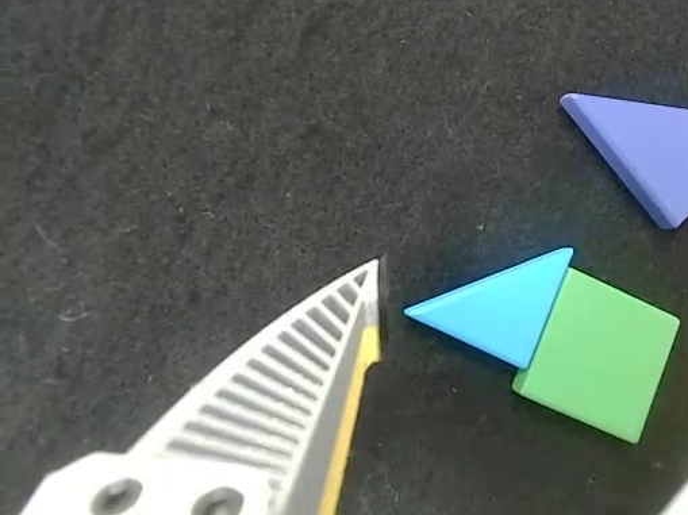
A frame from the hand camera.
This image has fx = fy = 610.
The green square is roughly 3.4 cm across.
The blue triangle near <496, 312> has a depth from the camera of 15.3 cm.
